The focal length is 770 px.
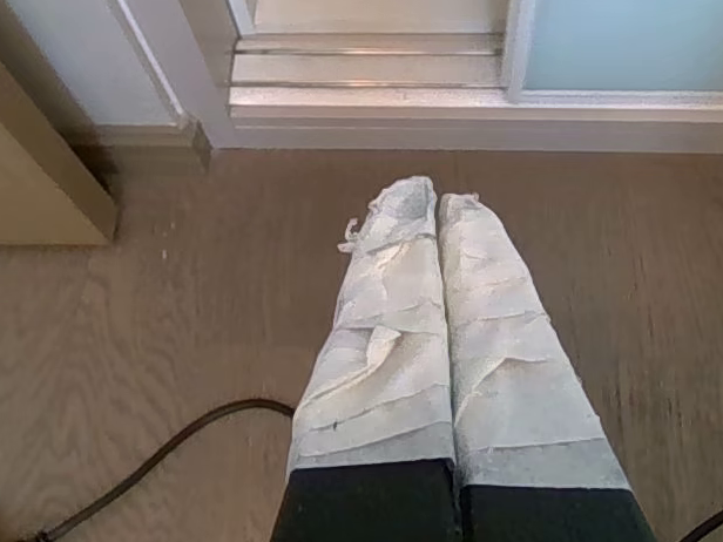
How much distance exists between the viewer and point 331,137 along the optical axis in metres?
0.826

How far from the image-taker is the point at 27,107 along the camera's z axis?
24.07 inches

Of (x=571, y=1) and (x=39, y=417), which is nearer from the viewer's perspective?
(x=571, y=1)

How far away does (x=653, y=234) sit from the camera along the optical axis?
77.9cm

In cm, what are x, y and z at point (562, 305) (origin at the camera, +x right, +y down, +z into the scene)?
(19.7, 3.3, 75.4)

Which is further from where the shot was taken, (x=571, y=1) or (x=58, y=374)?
(x=58, y=374)

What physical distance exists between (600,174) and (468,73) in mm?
176

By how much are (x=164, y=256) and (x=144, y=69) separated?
7.88 inches

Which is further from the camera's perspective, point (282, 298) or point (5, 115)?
point (282, 298)

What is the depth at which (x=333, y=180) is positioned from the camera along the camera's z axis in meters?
0.825

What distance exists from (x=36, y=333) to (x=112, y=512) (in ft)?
0.654

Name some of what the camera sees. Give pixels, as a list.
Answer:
- black cable [156,460]

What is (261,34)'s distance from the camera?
821mm

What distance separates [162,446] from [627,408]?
0.433 m

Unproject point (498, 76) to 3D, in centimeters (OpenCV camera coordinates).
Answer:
(14.1, -20.0, 78.1)

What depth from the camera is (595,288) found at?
0.760 m

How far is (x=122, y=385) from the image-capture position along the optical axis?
747 millimetres

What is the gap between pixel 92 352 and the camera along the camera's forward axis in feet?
2.502
